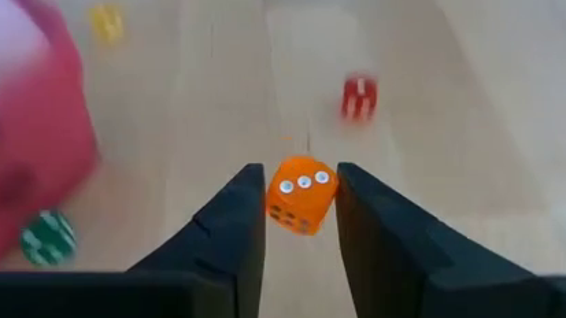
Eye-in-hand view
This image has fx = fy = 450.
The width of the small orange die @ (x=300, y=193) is 1.4 cm.
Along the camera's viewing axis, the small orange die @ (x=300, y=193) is 10.0 cm out.
